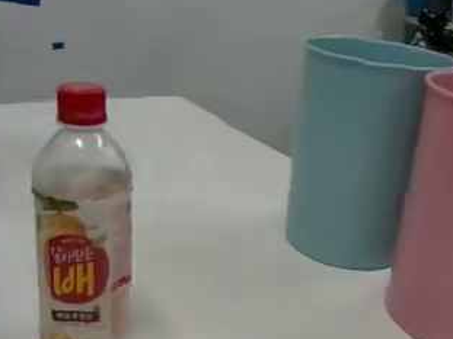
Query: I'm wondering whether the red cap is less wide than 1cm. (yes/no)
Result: no
